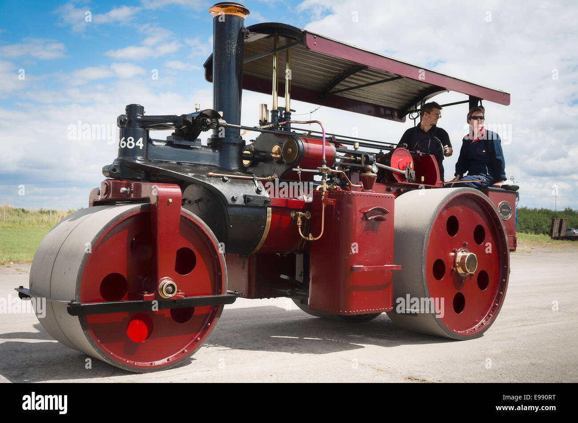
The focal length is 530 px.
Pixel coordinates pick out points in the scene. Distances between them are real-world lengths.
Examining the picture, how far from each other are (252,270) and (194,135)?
139cm

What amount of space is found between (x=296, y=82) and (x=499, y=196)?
2.66 meters

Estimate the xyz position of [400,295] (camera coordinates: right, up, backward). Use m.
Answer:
(1.04, -0.78, -4.90)

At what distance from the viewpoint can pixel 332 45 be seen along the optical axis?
471 cm

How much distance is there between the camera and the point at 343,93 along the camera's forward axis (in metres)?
6.61

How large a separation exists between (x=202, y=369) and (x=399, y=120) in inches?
184

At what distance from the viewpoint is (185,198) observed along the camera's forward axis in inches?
179

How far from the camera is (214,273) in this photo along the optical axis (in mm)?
4000

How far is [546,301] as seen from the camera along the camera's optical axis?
7840mm

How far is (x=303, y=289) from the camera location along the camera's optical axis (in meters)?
5.07

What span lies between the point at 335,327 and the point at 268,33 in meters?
3.13

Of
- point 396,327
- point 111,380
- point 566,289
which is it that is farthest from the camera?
point 566,289

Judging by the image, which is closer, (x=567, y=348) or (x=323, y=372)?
(x=323, y=372)

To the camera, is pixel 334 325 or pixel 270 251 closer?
pixel 270 251

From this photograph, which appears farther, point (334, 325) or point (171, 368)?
point (334, 325)

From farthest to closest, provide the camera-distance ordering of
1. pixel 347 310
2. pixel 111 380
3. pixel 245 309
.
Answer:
pixel 245 309 → pixel 347 310 → pixel 111 380

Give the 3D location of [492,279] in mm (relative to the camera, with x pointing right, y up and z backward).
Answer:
(2138, -710, -5559)

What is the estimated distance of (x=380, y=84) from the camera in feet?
20.7

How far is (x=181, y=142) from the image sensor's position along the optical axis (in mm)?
4430

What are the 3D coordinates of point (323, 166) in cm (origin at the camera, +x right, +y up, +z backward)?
(30, 39, -455)

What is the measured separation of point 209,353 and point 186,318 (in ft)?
1.78

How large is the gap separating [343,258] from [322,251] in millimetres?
236

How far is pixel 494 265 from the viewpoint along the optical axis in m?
5.60
